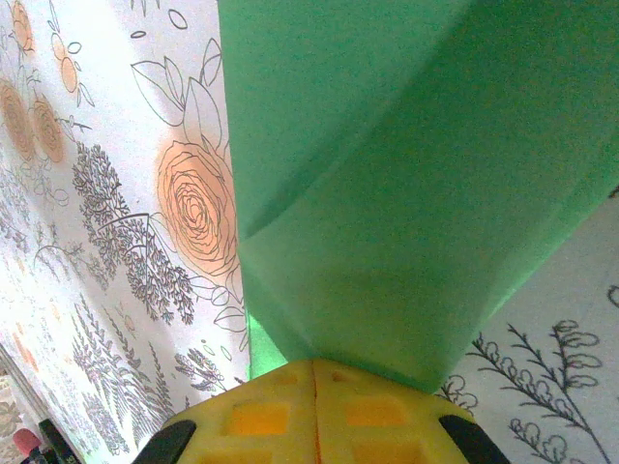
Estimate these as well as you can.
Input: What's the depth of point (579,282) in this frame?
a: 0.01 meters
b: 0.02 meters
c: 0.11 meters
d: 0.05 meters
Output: d
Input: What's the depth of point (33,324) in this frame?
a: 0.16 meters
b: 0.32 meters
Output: b
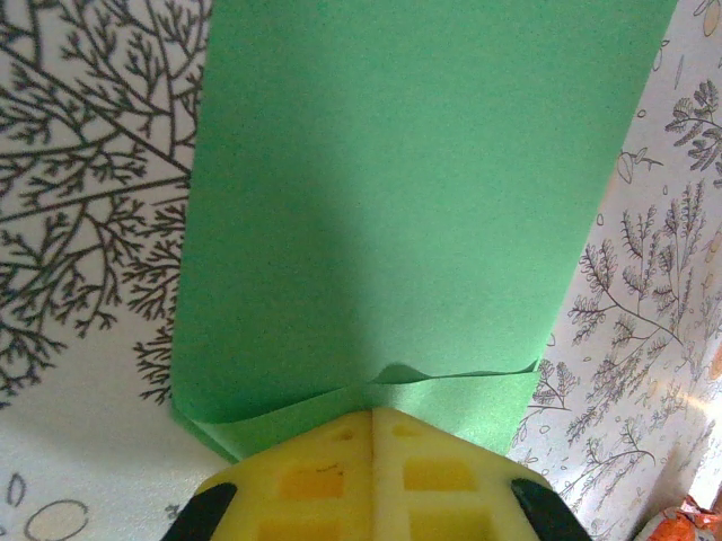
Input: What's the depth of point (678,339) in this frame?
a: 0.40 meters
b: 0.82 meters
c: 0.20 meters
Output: c
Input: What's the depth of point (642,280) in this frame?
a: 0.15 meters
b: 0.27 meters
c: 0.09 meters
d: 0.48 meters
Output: a
